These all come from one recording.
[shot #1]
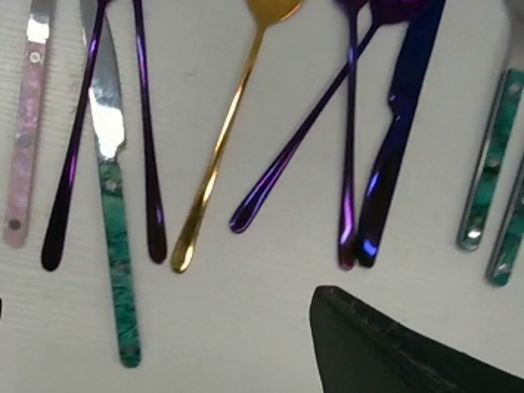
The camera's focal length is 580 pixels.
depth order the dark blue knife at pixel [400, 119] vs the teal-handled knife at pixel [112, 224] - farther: The dark blue knife
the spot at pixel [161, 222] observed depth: 32.7 cm
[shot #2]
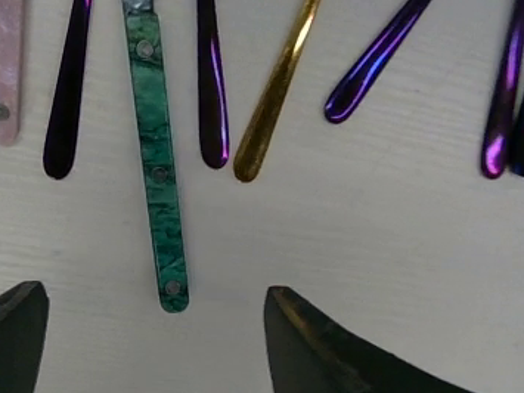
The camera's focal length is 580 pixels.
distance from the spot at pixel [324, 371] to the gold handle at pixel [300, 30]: 15.5 cm
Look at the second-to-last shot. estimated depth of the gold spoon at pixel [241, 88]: 34.1 cm
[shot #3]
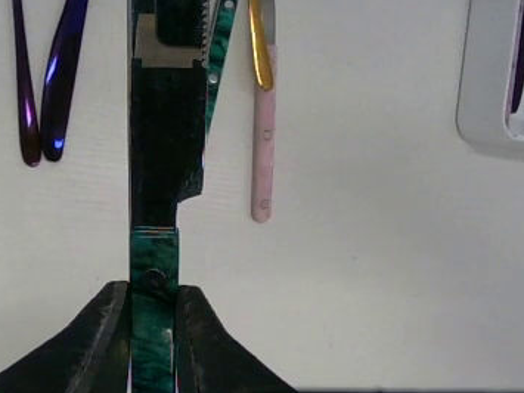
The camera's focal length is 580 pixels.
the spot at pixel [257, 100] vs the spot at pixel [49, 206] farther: The spot at pixel [257, 100]
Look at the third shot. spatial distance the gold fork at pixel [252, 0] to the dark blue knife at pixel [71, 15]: 12.0 cm
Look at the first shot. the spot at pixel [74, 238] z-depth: 31.3 cm
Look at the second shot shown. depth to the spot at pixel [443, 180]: 24.8 cm
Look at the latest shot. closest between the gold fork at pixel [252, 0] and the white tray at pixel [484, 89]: The gold fork
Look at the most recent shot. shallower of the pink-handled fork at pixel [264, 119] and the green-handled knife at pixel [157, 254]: The green-handled knife
